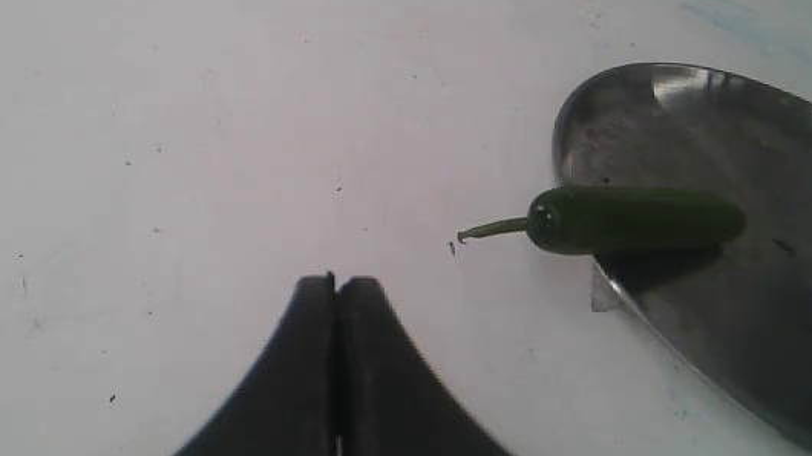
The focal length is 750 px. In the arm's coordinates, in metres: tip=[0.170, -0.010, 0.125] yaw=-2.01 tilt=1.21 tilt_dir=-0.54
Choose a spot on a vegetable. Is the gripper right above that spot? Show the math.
Vegetable: at (638, 219)
Going straight down, the gripper lands: below the image
Gap right in the image ≈ 0.166 m
Gap up in the image ≈ 0.151 m
Image right, in the arm's axes = (cos(yaw), sin(yaw)) = (cos(-2.01), sin(-2.01)) = (-0.425, -0.905)
Image up, in the arm's axes = (-sin(yaw), cos(yaw)) = (0.905, -0.425)
Move = gap right × image right + gap up × image up = 0.166 × (-0.425, -0.905) + 0.151 × (0.905, -0.425) = (0.066, -0.214) m
Target = tip + move = (0.170, -0.010) + (0.066, -0.214) = (0.236, -0.224) m
Distance to move = √(0.066² + (-0.214)²) = 0.224 m
Lined up (within 0.02 m)? 0.224 ≥ 0.02, so no
